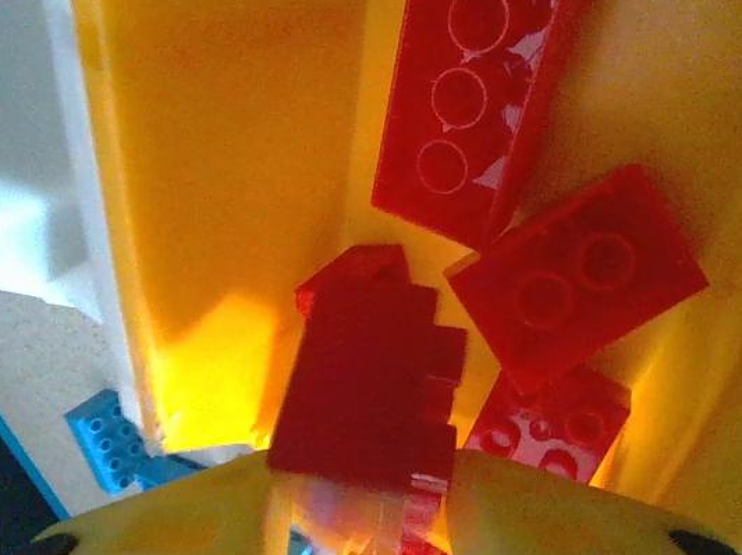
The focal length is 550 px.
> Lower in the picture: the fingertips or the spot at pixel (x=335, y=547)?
The spot at pixel (x=335, y=547).
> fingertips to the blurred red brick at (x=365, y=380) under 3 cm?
Yes.
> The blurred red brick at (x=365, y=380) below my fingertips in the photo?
No.
